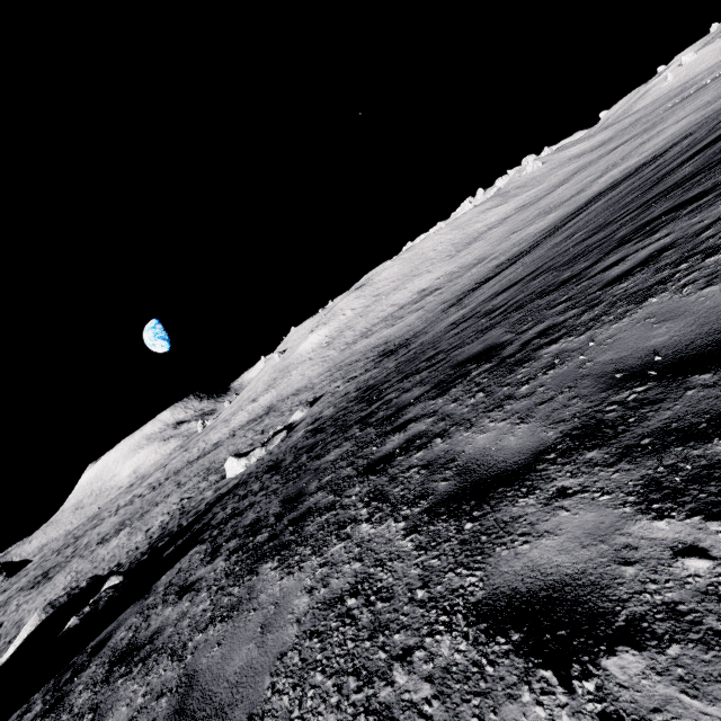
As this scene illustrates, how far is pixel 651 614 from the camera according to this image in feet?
4.10

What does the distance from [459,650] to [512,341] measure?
4.72m

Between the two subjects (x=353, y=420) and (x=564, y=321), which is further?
(x=353, y=420)

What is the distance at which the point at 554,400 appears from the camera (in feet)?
9.92

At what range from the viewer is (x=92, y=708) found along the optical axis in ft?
12.5

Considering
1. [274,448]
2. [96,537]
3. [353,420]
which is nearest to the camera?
[353,420]

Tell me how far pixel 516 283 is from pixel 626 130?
261ft

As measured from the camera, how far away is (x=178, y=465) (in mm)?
64938

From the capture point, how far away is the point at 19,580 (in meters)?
68.8

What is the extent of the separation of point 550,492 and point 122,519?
59.1 meters

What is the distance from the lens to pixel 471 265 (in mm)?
44500

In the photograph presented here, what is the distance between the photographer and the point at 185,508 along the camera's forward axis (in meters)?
25.4

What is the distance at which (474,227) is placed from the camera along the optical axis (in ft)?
222

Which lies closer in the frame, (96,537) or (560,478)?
(560,478)

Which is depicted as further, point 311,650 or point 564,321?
point 564,321

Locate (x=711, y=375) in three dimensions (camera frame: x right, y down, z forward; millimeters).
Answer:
(2004, 87, 2059)

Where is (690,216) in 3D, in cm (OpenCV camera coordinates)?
(468, -204, 512)

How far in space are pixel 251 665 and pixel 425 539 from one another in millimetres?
1536

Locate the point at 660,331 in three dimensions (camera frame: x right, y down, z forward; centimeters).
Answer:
(238, -23, 286)

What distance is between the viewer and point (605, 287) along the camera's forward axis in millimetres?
4836

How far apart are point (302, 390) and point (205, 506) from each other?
2747 cm

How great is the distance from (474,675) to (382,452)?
3.58 metres

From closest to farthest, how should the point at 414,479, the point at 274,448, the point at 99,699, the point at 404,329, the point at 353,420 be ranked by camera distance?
the point at 414,479 → the point at 99,699 → the point at 353,420 → the point at 274,448 → the point at 404,329
